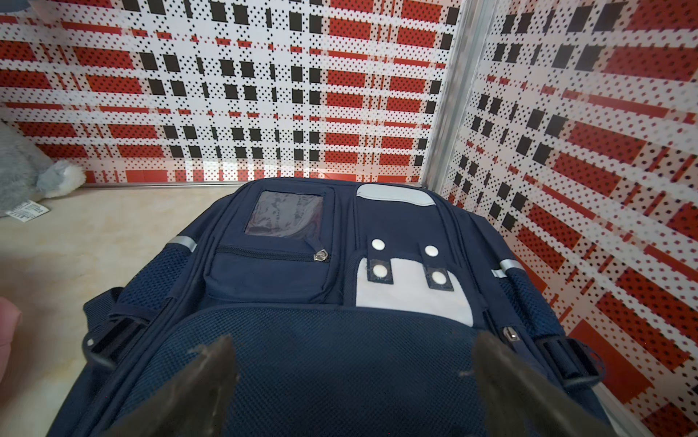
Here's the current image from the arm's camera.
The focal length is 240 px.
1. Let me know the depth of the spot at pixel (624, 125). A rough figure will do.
23 cm
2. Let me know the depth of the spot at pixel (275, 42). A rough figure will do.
40 cm
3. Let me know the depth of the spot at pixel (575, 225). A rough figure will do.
28 cm
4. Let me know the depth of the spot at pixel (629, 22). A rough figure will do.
23 cm
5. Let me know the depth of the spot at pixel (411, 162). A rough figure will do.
54 cm
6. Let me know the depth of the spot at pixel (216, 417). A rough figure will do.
9 cm
